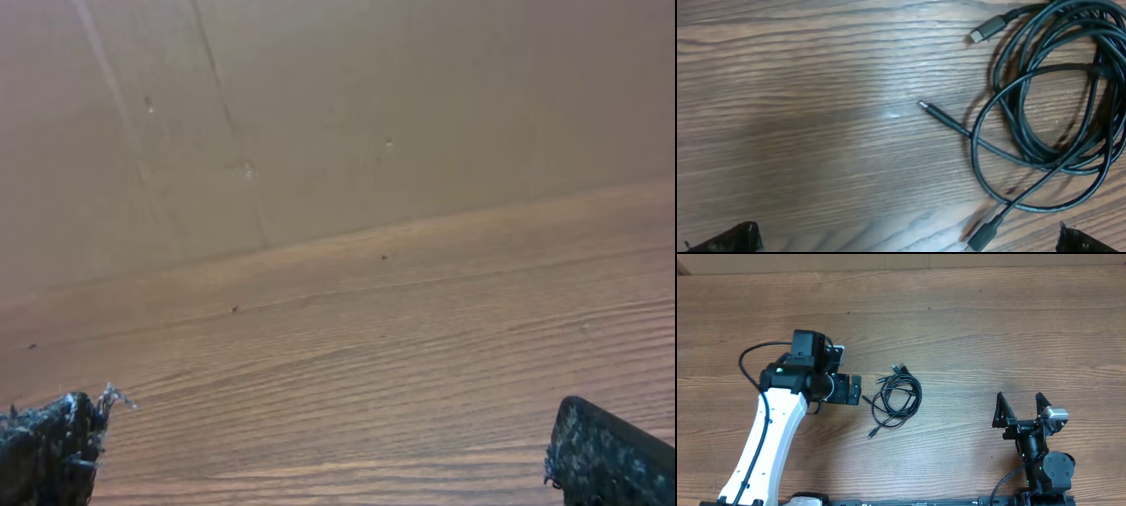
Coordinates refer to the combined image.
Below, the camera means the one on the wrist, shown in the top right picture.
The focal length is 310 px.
end effector lateral offset to the silver-tipped plug at x=979, y=32: Right 1.9 in
the silver-tipped plug at x=979, y=32 ahead of fingertips along the gripper's axis: 6.4 in
TCP vertical move in camera frame for the silver-tipped plug at x=979, y=32: Up
